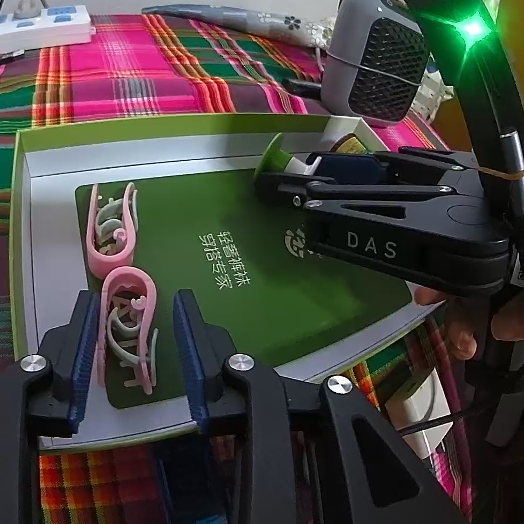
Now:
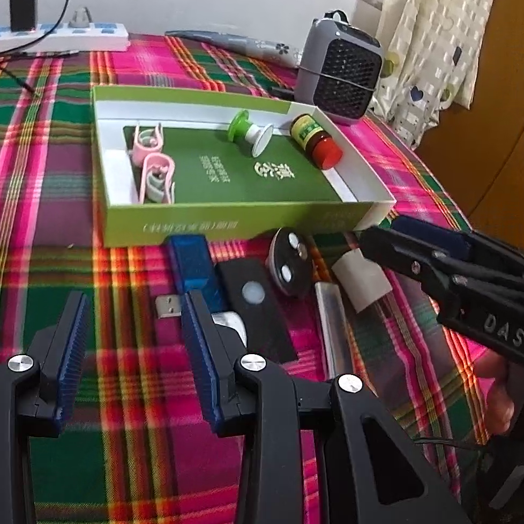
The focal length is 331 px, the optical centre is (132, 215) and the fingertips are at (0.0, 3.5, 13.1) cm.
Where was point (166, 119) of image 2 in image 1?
[145, 163]
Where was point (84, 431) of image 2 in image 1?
out of view
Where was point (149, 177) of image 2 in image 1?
[113, 321]
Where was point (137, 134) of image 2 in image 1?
[93, 210]
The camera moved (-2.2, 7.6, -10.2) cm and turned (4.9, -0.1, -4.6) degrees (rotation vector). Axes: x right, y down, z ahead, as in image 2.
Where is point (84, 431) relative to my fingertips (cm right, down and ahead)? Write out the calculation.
Same point in image 1: out of view, so can't triangulate
Estimated depth ≈ 12.4 cm
Right of the camera ≈ -2.1 cm
Down from the camera ≈ 9.7 cm
From the fingertips = (right, down, depth) - fingertips = (-2.1, 9.7, 12.4) - (0.0, 3.5, 13.1) = (-2.1, 6.2, -0.7) cm
Would closing now pinch that exact spot? no
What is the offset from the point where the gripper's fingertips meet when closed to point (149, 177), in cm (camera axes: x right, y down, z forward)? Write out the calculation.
Same point in image 1: (113, 321)
Lens distortion: small
With the camera's turn undone = (113, 321) rotated by (-4.9, 0.1, 4.6) degrees = (103, 351)
Shift in y = 351 - 177 = 174 px
Pixels from centre = 351 - 215 = 136 px
Depth = (focal length × move down - pixels from centre × move ahead) / shift = (331 × 7.6 - 136 × (-10.2)) / 174 = (2515.6 - (-1387.2)) / 174 = 3902.8 / 174 = 22.4 cm
Right of the camera = (x - centre x) × depth / focal length = (149 - 132) × 22.4 / 331 = 1.2 cm
Down from the camera = (y - centre y) × depth / focal length = (177 - 215) × 22.4 / 331 = -2.6 cm
From the fingertips = (right, down, depth) - fingertips = (1.2, -2.6, 22.4) - (0.0, 3.5, 13.1) = (1.2, -6.1, 9.3) cm
Would closing now pinch that exact spot? no
